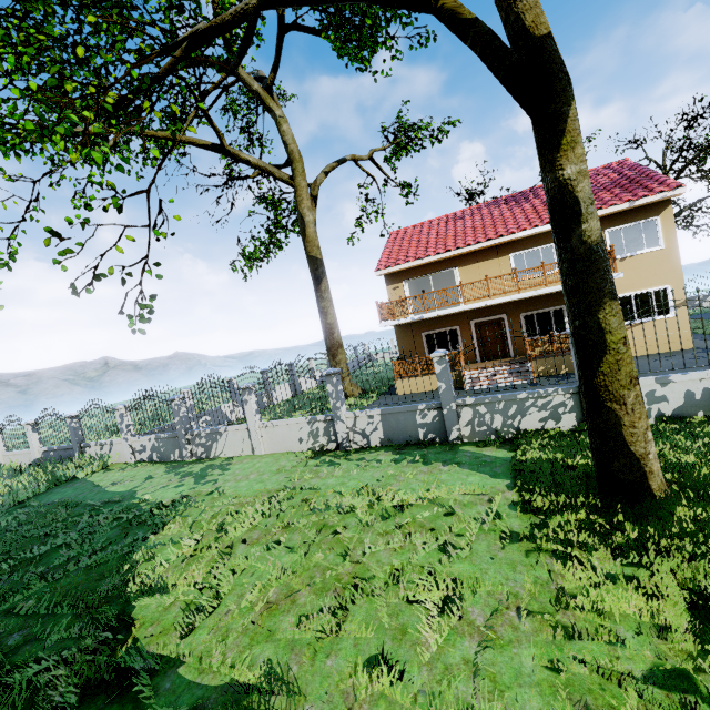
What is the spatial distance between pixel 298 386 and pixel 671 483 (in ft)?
76.0

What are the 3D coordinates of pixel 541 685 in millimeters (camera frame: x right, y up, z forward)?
(1517, -2678, 2881)

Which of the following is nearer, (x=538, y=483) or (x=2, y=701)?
(x=2, y=701)

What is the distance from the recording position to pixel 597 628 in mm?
3268

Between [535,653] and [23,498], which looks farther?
[23,498]

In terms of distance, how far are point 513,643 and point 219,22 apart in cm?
1044

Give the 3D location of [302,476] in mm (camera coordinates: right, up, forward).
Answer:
(-1299, -2994, 8750)

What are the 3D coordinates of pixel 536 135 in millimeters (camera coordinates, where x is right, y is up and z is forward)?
(2728, 3296, 5340)

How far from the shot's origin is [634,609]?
3.31m

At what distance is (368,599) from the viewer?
4.20m

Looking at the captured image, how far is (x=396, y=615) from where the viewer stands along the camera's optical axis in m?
3.89

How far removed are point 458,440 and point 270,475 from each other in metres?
5.02

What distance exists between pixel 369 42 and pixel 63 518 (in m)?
16.0

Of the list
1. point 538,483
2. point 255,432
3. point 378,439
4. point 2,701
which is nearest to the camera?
point 2,701

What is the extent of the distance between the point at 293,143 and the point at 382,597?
20511mm

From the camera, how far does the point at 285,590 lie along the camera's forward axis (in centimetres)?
465

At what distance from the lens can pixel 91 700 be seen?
359 cm

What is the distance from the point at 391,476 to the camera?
765 centimetres

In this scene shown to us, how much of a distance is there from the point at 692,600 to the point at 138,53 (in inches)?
534

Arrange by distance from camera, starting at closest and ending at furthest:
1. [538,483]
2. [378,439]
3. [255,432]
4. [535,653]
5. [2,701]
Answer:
1. [535,653]
2. [2,701]
3. [538,483]
4. [378,439]
5. [255,432]

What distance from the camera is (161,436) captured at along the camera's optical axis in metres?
13.5

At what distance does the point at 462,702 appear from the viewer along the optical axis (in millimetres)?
2869

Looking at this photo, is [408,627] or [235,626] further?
[235,626]
